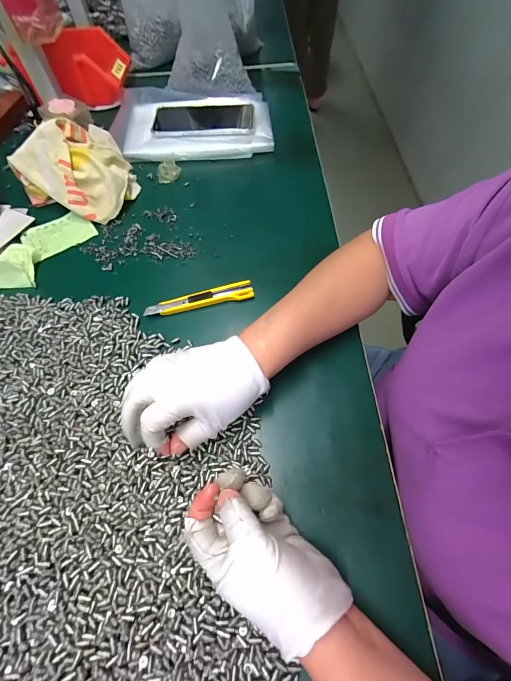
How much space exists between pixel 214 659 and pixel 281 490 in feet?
0.409

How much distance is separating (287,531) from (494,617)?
0.136 meters

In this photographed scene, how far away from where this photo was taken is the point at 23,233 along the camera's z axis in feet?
1.503

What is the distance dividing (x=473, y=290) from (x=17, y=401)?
42.8cm

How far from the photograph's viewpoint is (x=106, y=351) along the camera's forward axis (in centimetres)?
36.7

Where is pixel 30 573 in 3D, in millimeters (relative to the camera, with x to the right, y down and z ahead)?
(-180, 187, 263)

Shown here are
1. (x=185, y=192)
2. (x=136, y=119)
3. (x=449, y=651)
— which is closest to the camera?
(x=449, y=651)

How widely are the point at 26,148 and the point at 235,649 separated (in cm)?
59.8

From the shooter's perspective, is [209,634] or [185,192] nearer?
[209,634]

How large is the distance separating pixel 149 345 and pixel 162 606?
236 mm

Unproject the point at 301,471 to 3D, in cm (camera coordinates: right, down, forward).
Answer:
(4.3, 12.3, 30.6)

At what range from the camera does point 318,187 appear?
505 millimetres

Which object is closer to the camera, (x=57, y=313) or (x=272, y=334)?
(x=272, y=334)

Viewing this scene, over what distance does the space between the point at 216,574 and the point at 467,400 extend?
219mm

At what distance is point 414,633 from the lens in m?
0.233

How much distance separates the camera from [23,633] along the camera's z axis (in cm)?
24.8

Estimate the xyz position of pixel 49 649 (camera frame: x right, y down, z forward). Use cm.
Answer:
(-14.9, 22.4, 23.7)

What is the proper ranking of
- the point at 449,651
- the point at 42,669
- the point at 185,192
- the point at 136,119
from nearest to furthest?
1. the point at 42,669
2. the point at 449,651
3. the point at 185,192
4. the point at 136,119

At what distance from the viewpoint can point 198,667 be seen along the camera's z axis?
0.768ft

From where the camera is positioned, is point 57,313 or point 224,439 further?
point 57,313

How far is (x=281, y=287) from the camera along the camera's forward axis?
0.401 metres

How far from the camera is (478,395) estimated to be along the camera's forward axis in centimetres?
24.0

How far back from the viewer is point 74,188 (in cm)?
45.2
